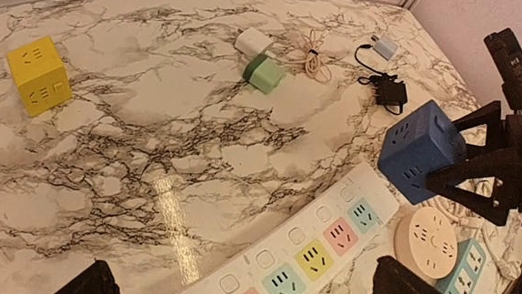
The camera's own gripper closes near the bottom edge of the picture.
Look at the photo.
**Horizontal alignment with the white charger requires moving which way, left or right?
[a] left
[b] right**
b

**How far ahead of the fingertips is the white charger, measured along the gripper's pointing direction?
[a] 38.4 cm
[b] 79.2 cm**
a

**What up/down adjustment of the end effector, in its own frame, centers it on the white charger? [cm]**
1.0 cm up

